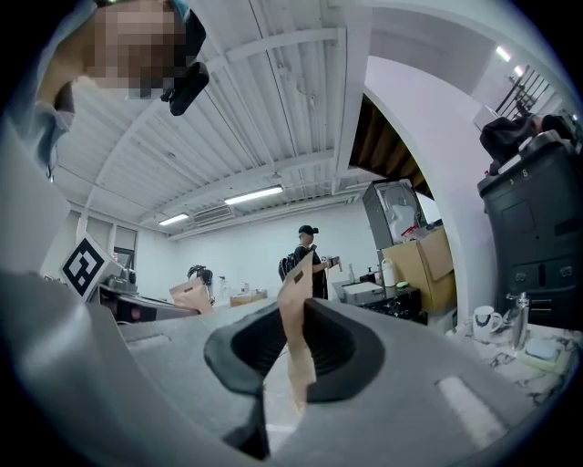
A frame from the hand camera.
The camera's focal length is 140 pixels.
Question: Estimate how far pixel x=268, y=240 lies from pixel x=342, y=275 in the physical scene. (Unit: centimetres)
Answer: About 205.8 centimetres

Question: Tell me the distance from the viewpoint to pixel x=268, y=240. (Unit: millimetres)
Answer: About 3532 millimetres

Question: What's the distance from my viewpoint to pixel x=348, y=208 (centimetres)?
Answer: About 348.5 centimetres

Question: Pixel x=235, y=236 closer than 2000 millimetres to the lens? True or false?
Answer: False

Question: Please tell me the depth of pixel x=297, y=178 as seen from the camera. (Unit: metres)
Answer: About 2.813 metres

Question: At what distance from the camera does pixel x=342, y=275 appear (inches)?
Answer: About 121.2 inches

